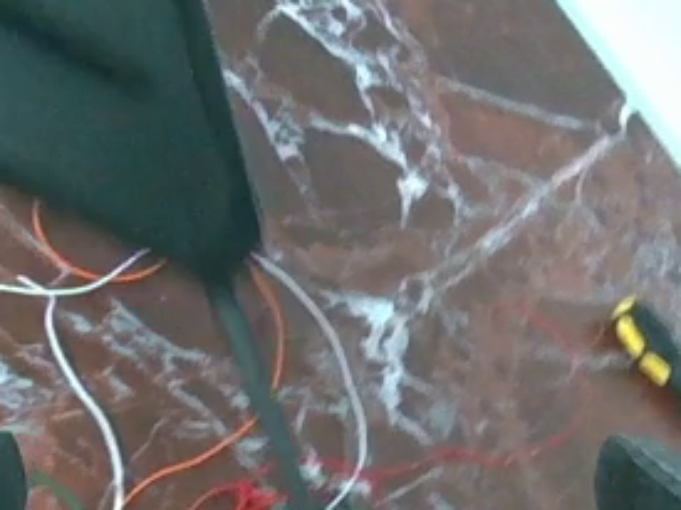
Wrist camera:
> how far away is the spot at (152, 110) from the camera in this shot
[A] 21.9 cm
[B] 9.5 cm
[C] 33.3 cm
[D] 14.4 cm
[D]
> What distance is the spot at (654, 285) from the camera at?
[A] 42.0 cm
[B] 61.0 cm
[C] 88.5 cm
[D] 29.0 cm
[B]
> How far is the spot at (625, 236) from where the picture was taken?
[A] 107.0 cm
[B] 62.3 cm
[B]
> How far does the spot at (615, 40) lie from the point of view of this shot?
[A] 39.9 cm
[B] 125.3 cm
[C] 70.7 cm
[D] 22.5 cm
[C]
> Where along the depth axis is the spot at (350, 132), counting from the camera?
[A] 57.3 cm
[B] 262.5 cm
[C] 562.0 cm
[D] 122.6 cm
[A]
